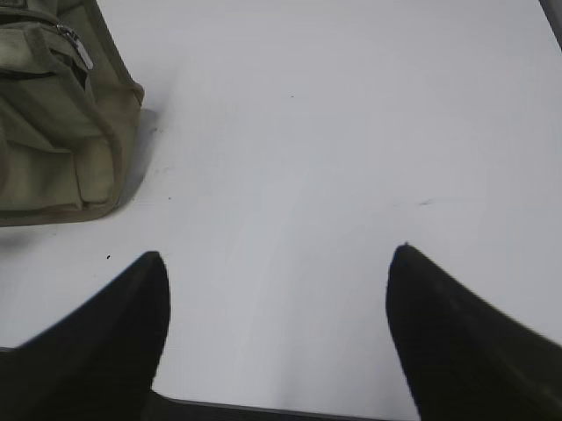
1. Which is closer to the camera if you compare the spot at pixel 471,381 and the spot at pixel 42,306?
The spot at pixel 471,381
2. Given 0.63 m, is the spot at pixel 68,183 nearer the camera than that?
Yep
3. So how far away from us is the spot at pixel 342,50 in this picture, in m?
Roughly 0.539 m
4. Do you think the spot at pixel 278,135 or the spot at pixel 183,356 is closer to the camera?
The spot at pixel 183,356
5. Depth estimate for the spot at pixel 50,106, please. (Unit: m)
Roughly 0.325 m
